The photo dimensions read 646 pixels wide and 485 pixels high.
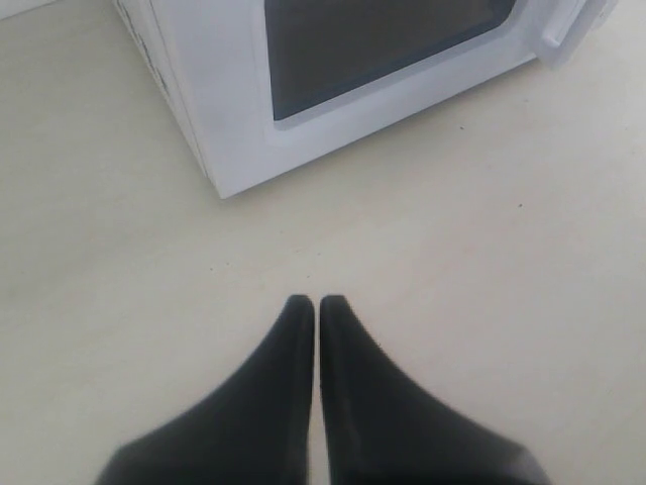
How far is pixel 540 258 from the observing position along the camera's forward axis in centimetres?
42.2

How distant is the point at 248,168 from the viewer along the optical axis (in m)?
0.400

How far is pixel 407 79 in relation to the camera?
1.367 ft

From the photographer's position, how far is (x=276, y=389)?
0.073 metres

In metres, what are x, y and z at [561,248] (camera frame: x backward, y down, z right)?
(-0.426, 0.024, 0.204)

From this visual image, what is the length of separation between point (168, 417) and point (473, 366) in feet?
0.751

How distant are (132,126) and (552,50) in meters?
0.393

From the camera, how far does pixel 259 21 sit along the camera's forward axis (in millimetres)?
282

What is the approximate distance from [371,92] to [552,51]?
0.578 feet

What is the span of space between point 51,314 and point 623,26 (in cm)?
63.3

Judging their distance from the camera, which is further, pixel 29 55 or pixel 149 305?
pixel 29 55

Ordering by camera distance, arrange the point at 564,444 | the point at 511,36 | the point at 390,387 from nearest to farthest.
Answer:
the point at 390,387 → the point at 564,444 → the point at 511,36

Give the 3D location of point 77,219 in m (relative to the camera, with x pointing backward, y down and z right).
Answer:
(-0.433, 0.000, -0.211)

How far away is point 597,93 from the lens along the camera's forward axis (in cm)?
50.6

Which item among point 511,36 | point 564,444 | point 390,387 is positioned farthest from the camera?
point 511,36

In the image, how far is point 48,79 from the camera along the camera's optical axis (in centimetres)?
50.6

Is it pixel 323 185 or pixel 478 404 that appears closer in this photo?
pixel 478 404

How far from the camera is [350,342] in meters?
0.090

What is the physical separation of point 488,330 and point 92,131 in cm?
39.7

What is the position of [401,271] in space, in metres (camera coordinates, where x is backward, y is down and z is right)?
(-0.415, 0.043, 0.067)

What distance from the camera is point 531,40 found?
0.455 metres

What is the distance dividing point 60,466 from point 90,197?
0.705ft

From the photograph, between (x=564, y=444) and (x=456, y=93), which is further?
(x=456, y=93)
